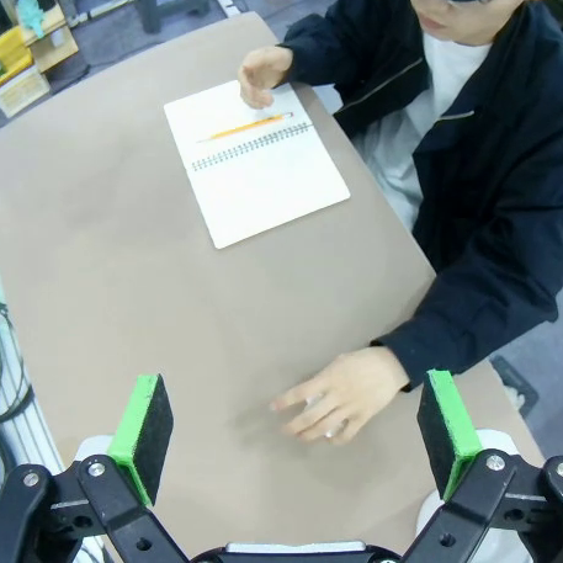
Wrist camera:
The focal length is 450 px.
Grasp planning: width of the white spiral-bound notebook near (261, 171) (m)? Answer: 0.209 meters
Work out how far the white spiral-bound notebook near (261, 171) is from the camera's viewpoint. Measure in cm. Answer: 65.3 centimeters
